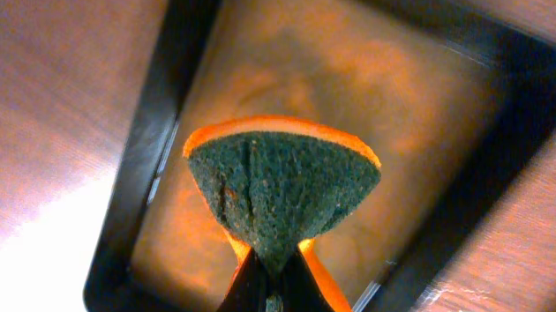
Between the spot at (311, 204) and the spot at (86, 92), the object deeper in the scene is the spot at (86, 92).
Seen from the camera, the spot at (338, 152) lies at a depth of 3.1 inches.
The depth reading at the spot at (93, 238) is 9.4 inches.
